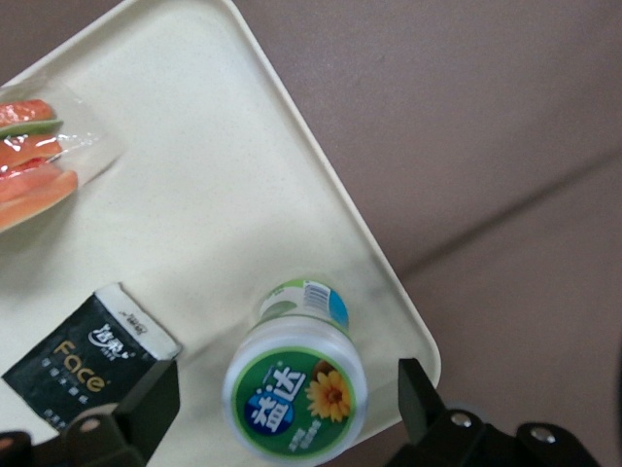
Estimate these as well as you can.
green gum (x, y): (294,390)
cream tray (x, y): (215,195)
